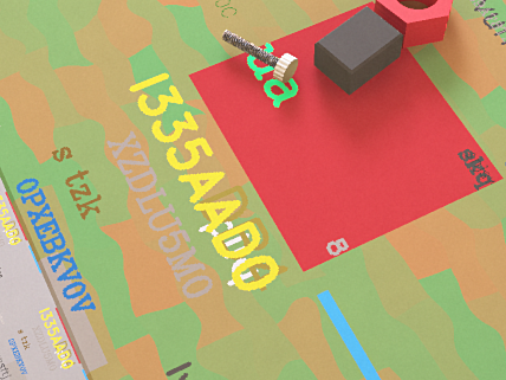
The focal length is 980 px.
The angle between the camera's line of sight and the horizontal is 59 deg.
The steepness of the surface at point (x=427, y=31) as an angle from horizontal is 90 deg.
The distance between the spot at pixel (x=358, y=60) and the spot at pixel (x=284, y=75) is 38 mm.
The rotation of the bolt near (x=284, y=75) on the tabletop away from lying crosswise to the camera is 36 deg.
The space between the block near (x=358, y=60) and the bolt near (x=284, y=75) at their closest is 9 mm.
